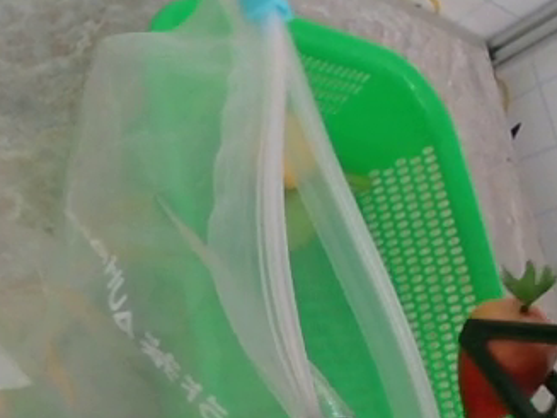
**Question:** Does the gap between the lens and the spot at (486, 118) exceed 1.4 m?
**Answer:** Nope.

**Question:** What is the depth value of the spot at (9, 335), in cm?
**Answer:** It's 34.1 cm away.

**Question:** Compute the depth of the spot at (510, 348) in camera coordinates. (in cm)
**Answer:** Its depth is about 32.6 cm.

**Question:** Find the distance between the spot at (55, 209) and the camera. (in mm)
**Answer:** About 383 mm.

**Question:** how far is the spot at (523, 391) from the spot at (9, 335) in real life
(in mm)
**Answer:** approx 256 mm

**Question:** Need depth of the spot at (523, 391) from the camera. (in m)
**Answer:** Estimated at 0.313 m.

